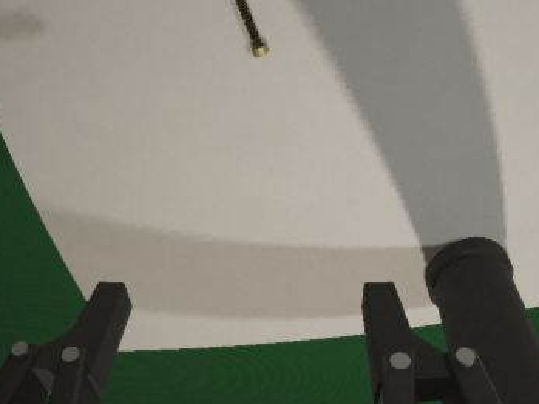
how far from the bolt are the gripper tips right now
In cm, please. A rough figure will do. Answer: 25 centimetres
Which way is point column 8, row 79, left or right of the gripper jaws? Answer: Left
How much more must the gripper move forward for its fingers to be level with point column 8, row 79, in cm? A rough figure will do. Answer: 27 centimetres
